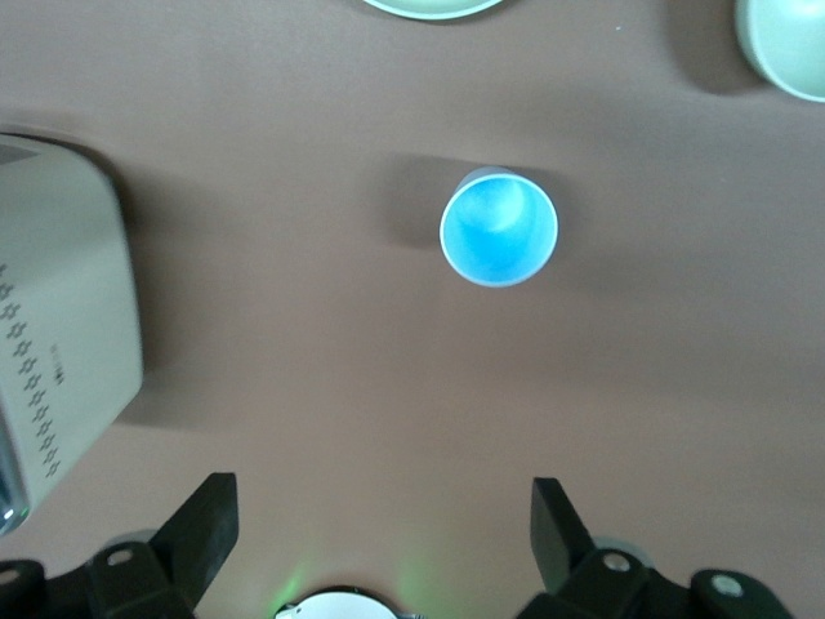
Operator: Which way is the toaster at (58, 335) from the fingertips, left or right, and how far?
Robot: Close to 237 millimetres left.
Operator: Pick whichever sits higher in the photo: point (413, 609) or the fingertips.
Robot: The fingertips are higher in the photo.
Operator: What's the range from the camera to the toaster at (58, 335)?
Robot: 342 millimetres or so.
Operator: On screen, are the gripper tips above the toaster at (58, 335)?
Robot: No.
